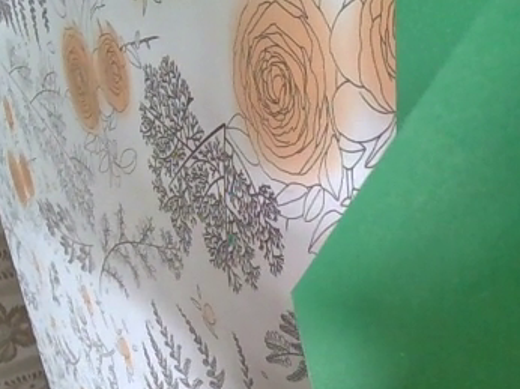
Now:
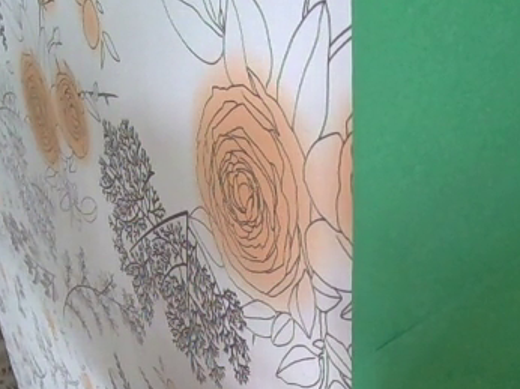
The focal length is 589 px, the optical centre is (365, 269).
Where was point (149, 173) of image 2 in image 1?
[188, 100]
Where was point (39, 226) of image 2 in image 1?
[77, 199]
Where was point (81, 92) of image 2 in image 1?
[123, 45]
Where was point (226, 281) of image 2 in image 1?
[261, 177]
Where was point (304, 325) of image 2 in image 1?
[333, 189]
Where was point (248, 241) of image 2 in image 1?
[281, 128]
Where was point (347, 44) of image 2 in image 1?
out of view
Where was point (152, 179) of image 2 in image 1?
[191, 105]
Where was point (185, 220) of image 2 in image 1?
[223, 132]
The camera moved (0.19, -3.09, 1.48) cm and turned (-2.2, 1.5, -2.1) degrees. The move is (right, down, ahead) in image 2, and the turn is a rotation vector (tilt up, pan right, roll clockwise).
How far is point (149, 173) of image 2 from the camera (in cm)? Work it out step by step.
In image 1: (188, 100)
Lens distortion: small
Corrected for the turn = (188, 100) rotated by (2.2, -1.5, 2.1) degrees = (176, 67)
Shift in y = 67 - 173 = -106 px
Pixels from centre = 67 - 269 = -202 px
Depth = (focal length * move down - pixels from centre * move ahead) / shift = (589 * (-3.09) - (-202) * 1.48) / (-106) = (-1820.01 - (-298.96)) / (-106) = -1521.05 / (-106) = 14.3 cm
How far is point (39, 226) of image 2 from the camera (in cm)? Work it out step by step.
In image 1: (77, 199)
Lens distortion: small
Corrected for the turn = (77, 199) rotated by (2.2, -1.5, 2.1) degrees = (59, 164)
Shift in y = 164 - 226 = -62 px
Pixels from centre = 164 - 269 = -105 px
Depth = (focal length * move down - pixels from centre * move ahead) / shift = (589 * (-3.09) - (-105) * 1.48) / (-62) = (-1820.01 - (-155.4)) / (-62) = -1664.61 / (-62) = 26.8 cm
